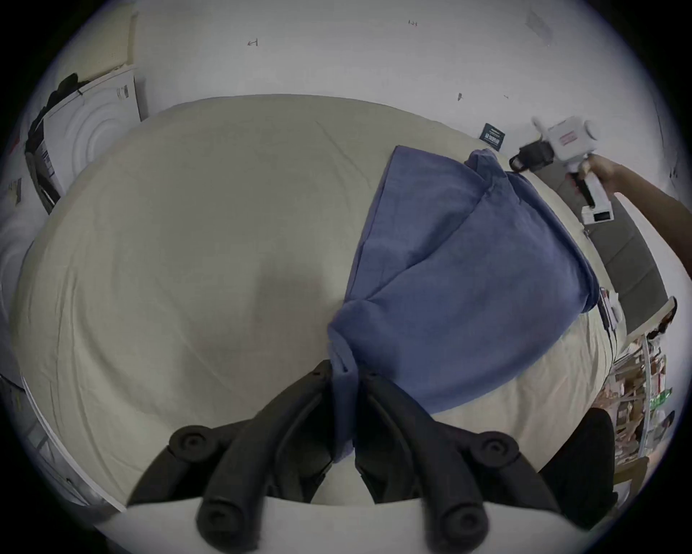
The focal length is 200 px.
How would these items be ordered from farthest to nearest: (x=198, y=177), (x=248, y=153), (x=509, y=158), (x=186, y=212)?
(x=509, y=158), (x=248, y=153), (x=198, y=177), (x=186, y=212)

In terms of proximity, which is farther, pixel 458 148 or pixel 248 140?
pixel 458 148

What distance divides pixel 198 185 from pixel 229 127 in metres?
0.233

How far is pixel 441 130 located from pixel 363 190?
699 mm

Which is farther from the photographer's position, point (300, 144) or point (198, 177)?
point (300, 144)

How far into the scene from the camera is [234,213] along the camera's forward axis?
172mm

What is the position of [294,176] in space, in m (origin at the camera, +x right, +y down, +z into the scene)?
(-0.061, -0.119, 0.217)

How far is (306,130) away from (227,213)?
0.851ft

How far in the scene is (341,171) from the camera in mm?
240

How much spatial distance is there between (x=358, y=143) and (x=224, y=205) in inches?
10.21

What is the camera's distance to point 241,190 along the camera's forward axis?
190 millimetres

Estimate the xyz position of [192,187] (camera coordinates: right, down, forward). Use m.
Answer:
(-0.184, -0.108, 0.183)

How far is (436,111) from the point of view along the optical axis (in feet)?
2.370

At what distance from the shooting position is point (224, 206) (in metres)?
0.175

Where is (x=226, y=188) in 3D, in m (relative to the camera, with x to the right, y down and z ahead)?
(-0.134, -0.100, 0.190)

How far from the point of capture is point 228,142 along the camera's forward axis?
0.256 metres

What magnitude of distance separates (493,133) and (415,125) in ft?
2.407

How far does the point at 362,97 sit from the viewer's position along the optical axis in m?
0.679

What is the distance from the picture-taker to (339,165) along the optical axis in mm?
249

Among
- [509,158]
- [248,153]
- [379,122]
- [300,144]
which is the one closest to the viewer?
[248,153]

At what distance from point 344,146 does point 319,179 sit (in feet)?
0.408

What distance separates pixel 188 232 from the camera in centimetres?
15.2

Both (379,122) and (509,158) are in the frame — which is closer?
(379,122)
